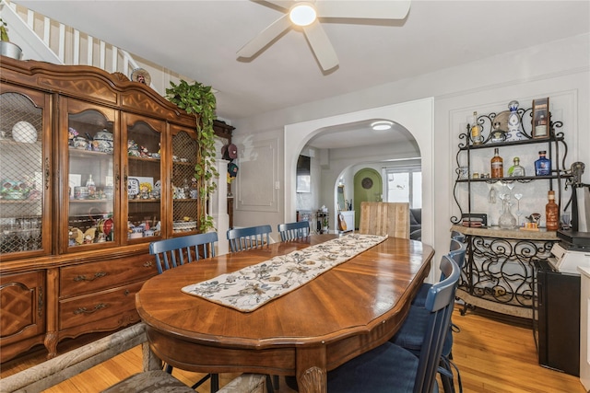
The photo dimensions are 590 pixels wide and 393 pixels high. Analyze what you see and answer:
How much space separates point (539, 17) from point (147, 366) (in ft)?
11.4

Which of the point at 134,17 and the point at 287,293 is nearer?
the point at 287,293

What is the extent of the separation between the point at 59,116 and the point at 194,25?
127 cm

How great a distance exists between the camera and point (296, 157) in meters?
4.13

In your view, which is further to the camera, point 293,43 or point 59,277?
point 293,43

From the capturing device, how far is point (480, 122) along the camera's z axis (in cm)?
277

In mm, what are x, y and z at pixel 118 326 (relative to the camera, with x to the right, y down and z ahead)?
(-1513, 1114, 2283)

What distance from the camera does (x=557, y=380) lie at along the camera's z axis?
5.65 feet

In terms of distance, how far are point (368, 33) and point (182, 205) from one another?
8.31ft

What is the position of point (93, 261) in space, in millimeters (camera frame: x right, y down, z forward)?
(-1624, 528, 2148)

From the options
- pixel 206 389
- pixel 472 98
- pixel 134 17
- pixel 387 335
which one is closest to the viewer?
pixel 387 335

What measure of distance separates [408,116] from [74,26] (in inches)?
134

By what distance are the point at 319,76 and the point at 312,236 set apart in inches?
73.5

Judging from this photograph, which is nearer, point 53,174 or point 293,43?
point 53,174

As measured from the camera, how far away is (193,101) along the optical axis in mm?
2963

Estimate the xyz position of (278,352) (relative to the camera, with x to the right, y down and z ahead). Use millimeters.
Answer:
(-49, 472, 808)

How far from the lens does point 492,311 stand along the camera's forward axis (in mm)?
2639

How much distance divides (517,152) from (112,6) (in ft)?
12.4

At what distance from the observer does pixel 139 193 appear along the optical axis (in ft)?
8.64

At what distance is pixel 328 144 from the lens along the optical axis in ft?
23.1

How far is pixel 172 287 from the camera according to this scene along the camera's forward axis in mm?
1193

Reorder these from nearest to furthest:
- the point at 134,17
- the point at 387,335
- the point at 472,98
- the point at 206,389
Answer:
1. the point at 387,335
2. the point at 206,389
3. the point at 134,17
4. the point at 472,98

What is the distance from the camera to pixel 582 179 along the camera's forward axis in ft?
7.59
